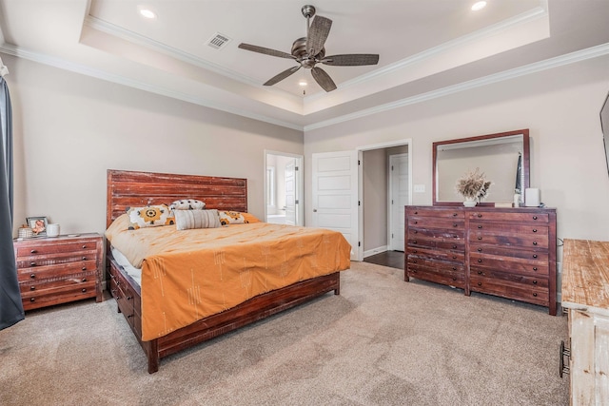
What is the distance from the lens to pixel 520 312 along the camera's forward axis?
8.98 feet

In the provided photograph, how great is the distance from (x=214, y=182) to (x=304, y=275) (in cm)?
251

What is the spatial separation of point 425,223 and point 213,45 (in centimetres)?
354

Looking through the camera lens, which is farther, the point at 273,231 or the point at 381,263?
the point at 381,263

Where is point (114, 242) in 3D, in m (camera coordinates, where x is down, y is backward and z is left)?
(0.43, -2.88, 2.04)

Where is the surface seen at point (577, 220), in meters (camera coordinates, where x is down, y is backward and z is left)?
(0.19, -2.92, -2.97)

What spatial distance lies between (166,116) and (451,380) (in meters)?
4.48

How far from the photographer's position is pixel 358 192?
5.00 meters

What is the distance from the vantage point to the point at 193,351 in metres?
2.05

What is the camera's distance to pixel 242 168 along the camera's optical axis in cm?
488

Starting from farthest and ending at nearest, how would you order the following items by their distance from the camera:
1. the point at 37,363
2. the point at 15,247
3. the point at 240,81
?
the point at 240,81, the point at 15,247, the point at 37,363

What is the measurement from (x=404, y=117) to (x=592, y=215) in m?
2.57

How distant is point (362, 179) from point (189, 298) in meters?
3.86

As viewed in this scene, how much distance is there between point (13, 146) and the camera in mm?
2930

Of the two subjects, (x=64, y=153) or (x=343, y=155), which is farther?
(x=343, y=155)

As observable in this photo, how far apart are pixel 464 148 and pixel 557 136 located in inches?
36.7

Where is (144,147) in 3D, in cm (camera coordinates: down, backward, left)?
(-78, -382, 228)

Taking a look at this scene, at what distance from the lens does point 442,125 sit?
13.0 feet

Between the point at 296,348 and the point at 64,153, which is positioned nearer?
the point at 296,348

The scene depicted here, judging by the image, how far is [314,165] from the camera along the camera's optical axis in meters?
5.61

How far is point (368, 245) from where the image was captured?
5.50 meters

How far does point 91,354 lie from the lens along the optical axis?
2014 millimetres

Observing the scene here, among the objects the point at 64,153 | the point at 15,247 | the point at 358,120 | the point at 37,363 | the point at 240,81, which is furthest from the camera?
the point at 358,120
